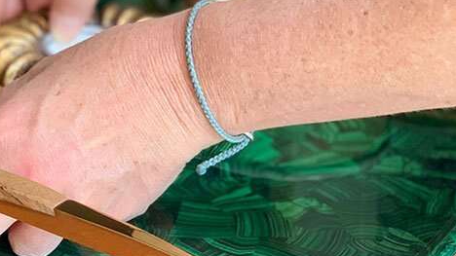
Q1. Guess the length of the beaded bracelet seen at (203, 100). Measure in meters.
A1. 0.076 meters

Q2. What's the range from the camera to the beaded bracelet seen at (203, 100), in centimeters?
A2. 85.5 centimeters

